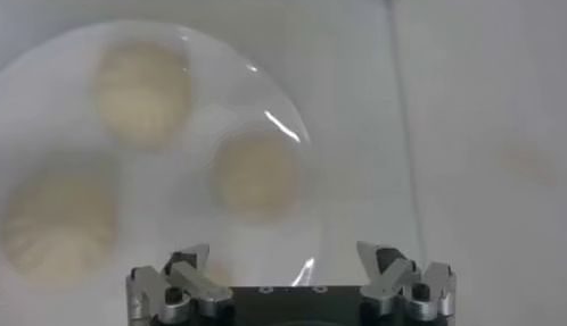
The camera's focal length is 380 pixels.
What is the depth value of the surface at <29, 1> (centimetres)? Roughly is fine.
Depth: 30 centimetres.
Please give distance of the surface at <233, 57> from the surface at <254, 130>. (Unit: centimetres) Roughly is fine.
I get 8 centimetres.
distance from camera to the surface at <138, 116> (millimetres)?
Roughly 328 millimetres from the viewpoint.
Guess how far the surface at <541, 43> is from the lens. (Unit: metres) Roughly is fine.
The surface at <541, 43> sits about 0.39 metres away.
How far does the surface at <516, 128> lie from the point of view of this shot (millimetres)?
Roughly 410 millimetres.
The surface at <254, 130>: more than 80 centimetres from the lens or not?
No
